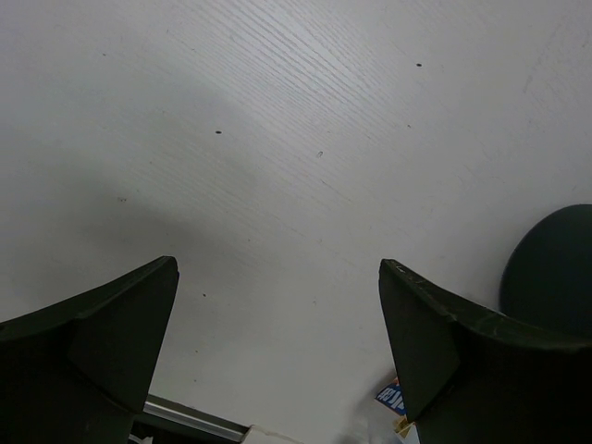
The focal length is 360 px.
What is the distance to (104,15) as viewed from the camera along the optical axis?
0.700ft

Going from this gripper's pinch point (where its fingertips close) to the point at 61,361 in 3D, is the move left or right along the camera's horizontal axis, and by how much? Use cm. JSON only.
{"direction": "left", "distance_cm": 4.4}

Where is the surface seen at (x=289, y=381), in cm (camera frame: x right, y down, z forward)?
(0.0, 14.0, 32.6)

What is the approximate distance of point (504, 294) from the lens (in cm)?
34.9

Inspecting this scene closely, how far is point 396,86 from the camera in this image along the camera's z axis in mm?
270

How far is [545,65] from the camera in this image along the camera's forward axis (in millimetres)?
296

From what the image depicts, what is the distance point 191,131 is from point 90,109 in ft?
0.204

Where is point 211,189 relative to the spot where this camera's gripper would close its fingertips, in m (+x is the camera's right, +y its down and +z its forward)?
(-0.050, -0.043, 0.109)

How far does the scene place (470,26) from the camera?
0.271 m

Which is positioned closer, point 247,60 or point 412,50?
point 247,60

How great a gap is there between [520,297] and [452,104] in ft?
0.619

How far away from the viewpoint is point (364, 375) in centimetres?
34.5

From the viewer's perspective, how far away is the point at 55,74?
216 millimetres

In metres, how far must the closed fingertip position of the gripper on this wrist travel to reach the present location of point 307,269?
0.150

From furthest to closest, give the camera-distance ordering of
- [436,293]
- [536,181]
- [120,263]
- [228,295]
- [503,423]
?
[536,181], [228,295], [120,263], [436,293], [503,423]

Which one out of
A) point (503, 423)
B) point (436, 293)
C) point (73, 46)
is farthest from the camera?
point (73, 46)

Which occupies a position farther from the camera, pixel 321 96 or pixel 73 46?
pixel 321 96

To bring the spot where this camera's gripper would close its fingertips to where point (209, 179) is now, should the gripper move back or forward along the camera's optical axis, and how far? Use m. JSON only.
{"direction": "forward", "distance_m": 0.107}

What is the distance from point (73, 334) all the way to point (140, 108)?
188 millimetres

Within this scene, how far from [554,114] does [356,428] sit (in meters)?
0.347

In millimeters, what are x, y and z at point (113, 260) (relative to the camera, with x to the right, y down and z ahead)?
(-125, 25, 256)

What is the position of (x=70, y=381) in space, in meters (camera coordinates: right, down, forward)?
(-0.049, 0.035, 0.081)

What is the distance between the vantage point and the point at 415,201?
303 mm

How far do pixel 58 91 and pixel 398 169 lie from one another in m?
0.242

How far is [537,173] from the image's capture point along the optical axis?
1.070 feet

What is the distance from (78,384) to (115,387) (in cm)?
1.9
